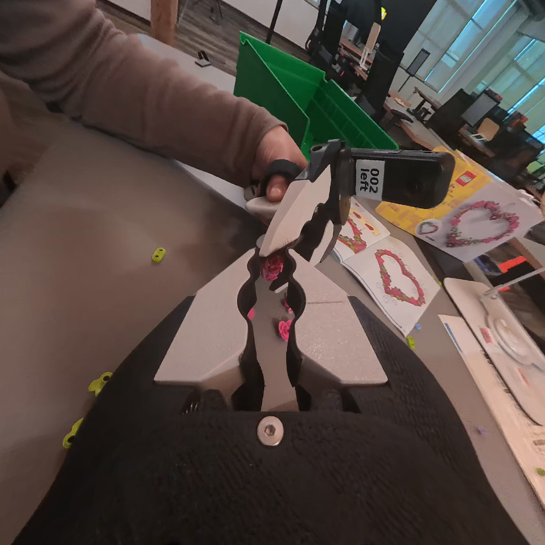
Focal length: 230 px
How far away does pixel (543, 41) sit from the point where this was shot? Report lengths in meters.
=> 4.917
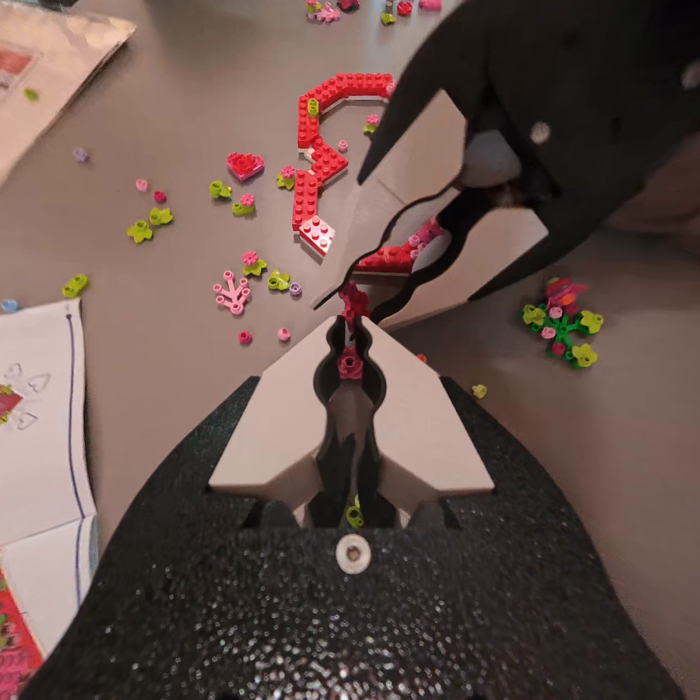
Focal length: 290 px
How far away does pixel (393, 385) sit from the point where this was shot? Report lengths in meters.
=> 0.092
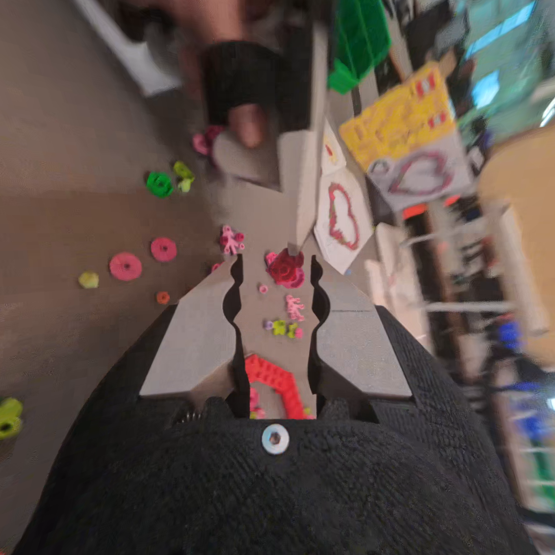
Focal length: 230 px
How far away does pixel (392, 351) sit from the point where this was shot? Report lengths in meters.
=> 0.074
